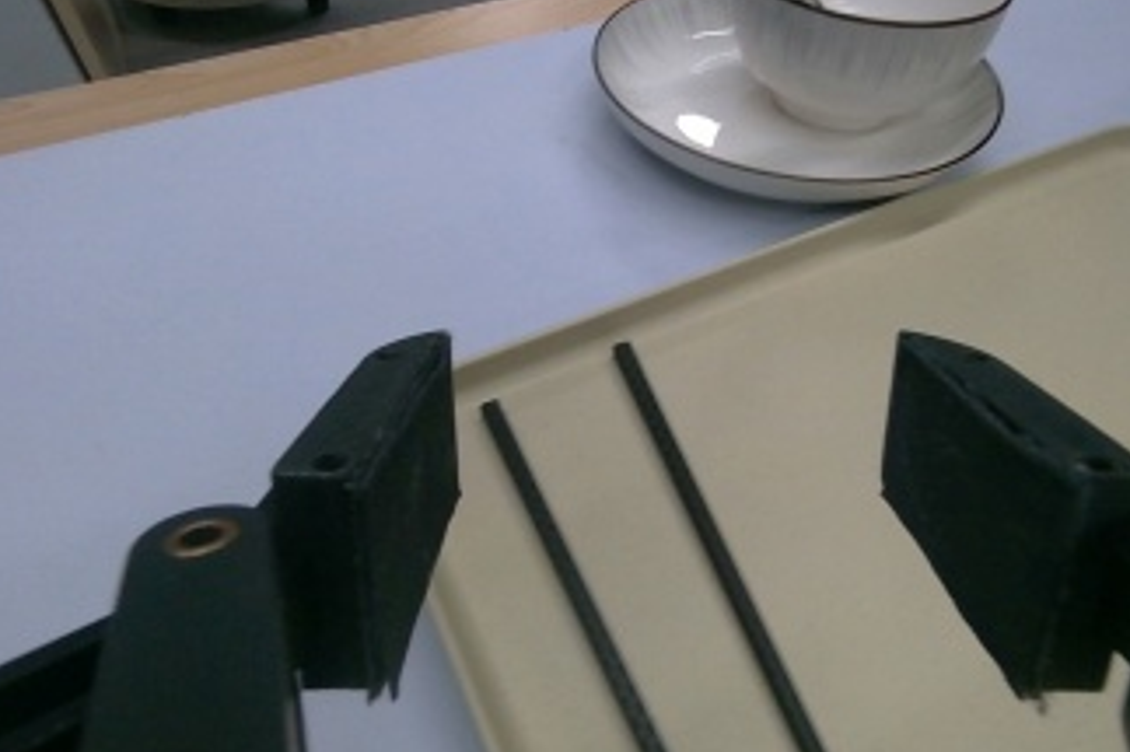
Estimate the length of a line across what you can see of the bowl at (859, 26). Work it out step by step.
Real size: about 10.2 cm
Endpoints: (732, 26), (998, 26)
Apparent size = 998 - 732 = 266 px
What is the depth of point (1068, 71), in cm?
40.1
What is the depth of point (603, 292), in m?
0.281
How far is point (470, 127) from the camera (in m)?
0.353
